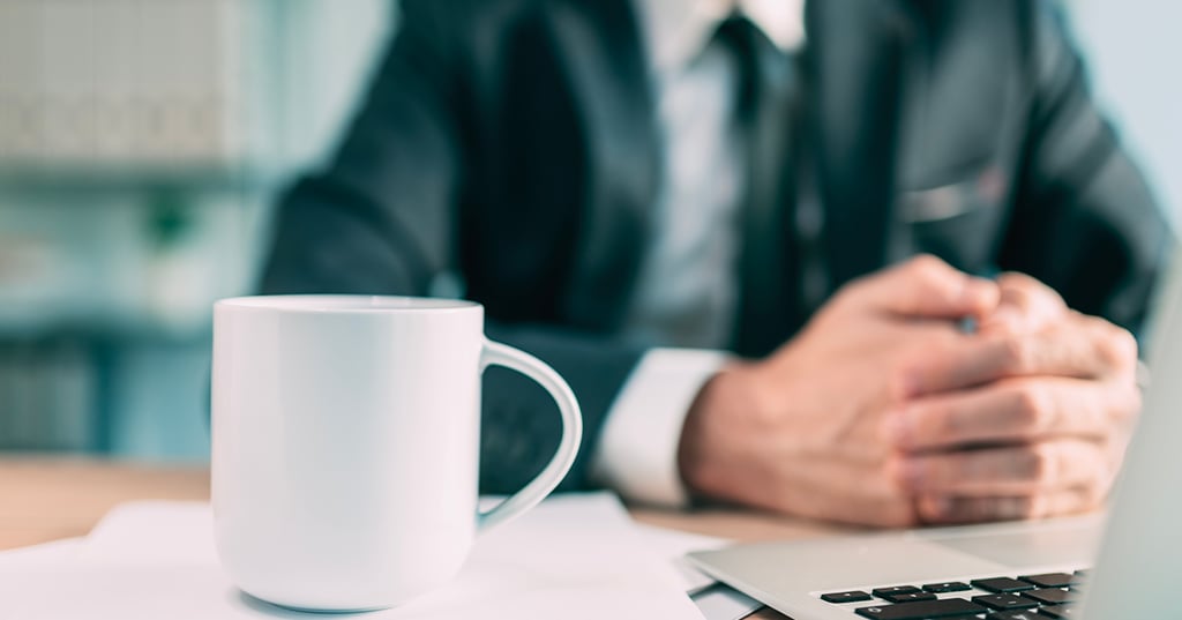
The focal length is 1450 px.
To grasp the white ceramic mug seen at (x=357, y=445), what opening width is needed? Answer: 10 centimeters
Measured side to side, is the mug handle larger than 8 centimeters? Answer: No
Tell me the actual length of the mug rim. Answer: 9 centimeters
